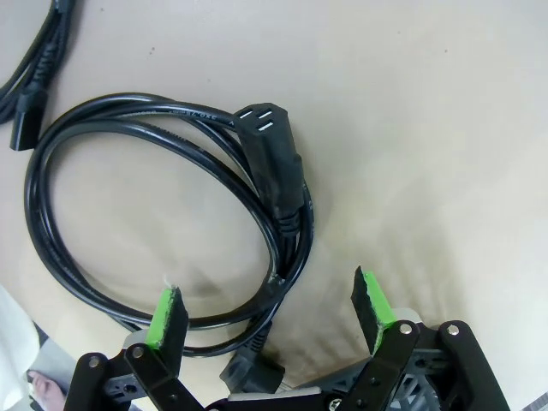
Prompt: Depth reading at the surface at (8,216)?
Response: About 155 mm.

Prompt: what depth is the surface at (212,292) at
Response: Somewhere near 177 mm.

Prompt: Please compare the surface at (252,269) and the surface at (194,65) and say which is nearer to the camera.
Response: The surface at (194,65) is closer to the camera.

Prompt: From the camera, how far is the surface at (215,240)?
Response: It's about 162 mm away.

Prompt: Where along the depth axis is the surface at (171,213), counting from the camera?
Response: It's 155 mm away.

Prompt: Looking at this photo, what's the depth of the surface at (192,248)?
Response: Roughly 164 mm.

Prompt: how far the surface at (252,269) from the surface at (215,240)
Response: My estimate is 27 mm.

